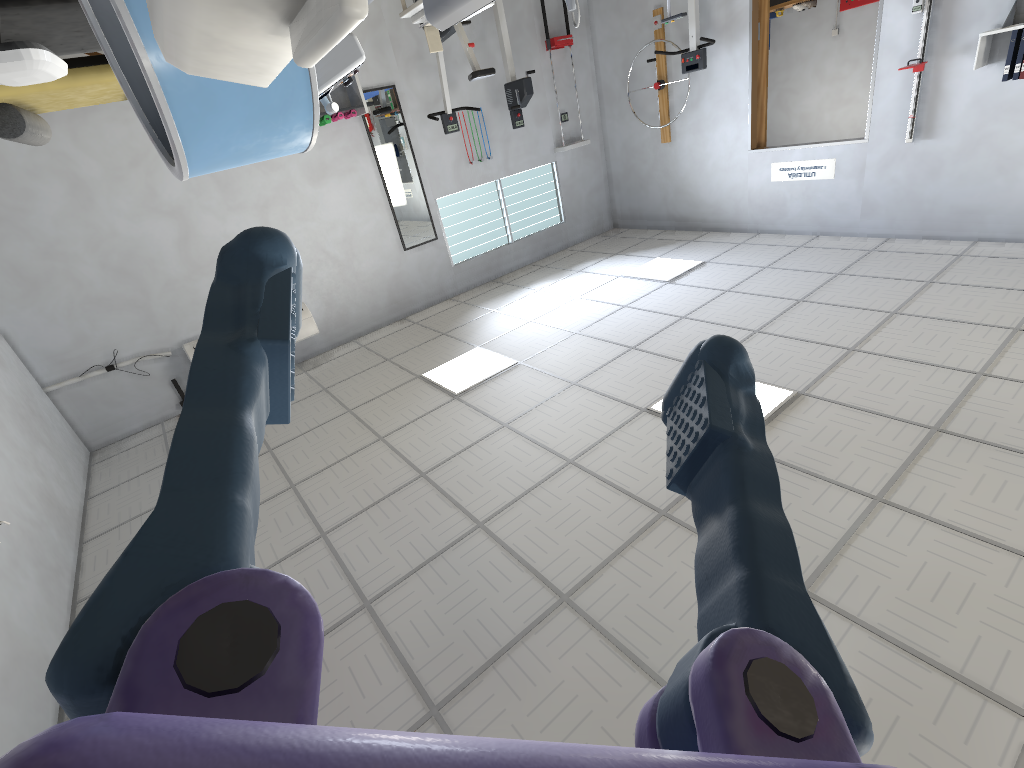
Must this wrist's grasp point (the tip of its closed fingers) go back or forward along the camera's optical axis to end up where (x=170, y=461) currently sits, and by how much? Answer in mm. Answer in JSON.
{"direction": "back", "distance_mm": 67}

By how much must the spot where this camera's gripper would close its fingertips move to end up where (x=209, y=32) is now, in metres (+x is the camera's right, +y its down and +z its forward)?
(-0.114, -0.121, 0.058)

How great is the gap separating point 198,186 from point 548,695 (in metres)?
4.547

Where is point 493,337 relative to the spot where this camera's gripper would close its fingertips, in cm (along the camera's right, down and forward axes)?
(-16.4, -40.4, 437.6)

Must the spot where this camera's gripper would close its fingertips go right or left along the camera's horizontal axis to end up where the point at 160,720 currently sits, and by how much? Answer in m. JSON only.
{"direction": "left", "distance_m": 0.024}

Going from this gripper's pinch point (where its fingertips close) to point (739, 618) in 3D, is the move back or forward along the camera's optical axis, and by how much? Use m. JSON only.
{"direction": "back", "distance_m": 0.059}

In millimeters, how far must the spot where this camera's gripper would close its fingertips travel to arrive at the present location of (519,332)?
4372

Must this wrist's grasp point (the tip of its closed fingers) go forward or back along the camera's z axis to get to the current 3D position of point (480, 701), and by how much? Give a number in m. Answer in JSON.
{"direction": "forward", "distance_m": 1.567}

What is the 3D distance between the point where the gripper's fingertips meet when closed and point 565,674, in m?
1.890

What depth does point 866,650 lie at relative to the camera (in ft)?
5.196

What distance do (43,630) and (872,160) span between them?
645.4 centimetres

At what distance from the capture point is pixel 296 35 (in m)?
0.175

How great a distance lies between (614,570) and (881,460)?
133.2 cm

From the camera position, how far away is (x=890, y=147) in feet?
14.011

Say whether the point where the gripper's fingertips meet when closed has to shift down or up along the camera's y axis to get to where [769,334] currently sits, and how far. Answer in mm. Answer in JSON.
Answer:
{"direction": "up", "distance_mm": 329}

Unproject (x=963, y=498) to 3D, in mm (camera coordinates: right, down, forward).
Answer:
(1797, 456, 1995)

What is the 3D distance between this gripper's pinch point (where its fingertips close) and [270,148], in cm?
138.7

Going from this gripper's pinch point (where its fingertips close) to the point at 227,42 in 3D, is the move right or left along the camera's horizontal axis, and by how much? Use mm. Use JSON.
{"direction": "left", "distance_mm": 113}

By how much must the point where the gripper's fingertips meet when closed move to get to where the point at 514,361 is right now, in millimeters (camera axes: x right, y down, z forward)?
(22, -163, 3815)

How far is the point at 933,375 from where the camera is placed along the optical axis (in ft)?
8.888
